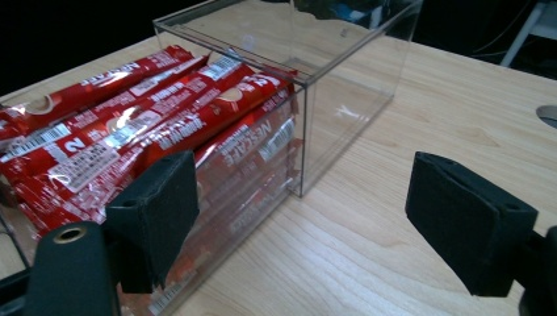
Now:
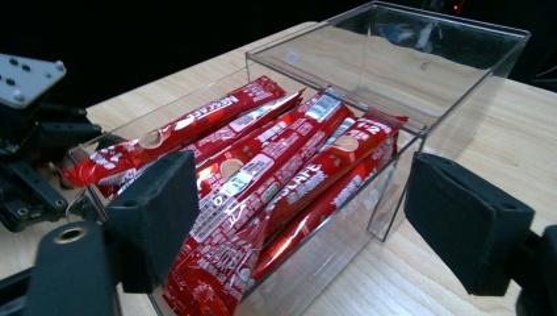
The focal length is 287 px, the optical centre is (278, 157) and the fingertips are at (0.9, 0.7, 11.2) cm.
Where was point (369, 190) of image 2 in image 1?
[261, 140]
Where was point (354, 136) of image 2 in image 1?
[239, 88]
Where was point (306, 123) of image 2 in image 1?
[200, 81]
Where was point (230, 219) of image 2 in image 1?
[109, 169]
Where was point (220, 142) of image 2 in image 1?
[117, 106]
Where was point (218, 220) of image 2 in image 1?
[96, 171]
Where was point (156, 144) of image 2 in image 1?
[46, 109]
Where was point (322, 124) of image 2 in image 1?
[217, 82]
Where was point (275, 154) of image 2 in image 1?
[163, 110]
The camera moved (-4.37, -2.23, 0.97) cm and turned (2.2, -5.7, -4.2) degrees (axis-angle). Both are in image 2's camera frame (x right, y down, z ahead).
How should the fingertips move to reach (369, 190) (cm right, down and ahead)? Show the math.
In image 1: (261, 140)
Lens distortion: small
Without the rotation = (261, 140) rotated by (-2.2, 5.7, 4.2) degrees = (290, 151)
Disparity in x = 290 − 369 = -79 px
Pixels from centre = 290 − 278 = 12 px
Depth = (focal length × move right − pixels from centre × move ahead) ÷ disparity = (287 × (-4.37) − 12 × 0.97) ÷ (-79) = (-1254.19 − 11.64) ÷ (-79) = -1265.83 ÷ (-79) = 16.0 cm
Right of the camera = (x − centre x) × depth ÷ focal length = (369 − 278) × 16.0 ÷ 287 = 5.1 cm
Down from the camera = (y − centre y) × depth ÷ focal length = (190 − 157) × 16.0 ÷ 287 = 1.8 cm
Offset = (right, down, depth) − fingertips = (5.1, 1.8, 16.0) − (0.9, 0.7, 11.2) = (4.2, 1.1, 4.8) cm
Would the fingertips close on that exact spot? no
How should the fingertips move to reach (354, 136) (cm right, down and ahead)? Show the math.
In image 1: (239, 88)
Lens distortion: small
Without the rotation = (239, 88) rotated by (-2.2, 5.7, 4.2) degrees = (273, 98)
Disparity in x = 273 − 354 = -81 px
Pixels from centre = 273 − 278 = -5 px
Depth = (focal length × move right − pixels from centre × move ahead) ÷ disparity = (287 × (-4.37) − (-5) × 0.97) ÷ (-81) = (-1254.19 − (-4.85)) ÷ (-81) = -1249.34 ÷ (-81) = 15.4 cm
Right of the camera = (x − centre x) × depth ÷ focal length = (354 − 278) × 15.4 ÷ 287 = 4.1 cm
Down from the camera = (y − centre y) × depth ÷ focal length = (136 − 157) × 15.4 ÷ 287 = -1.1 cm
Offset = (right, down, depth) − fingertips = (4.1, -1.1, 15.4) − (0.9, 0.7, 11.2) = (3.2, -1.8, 4.2) cm
Would the fingertips close on that exact spot? no
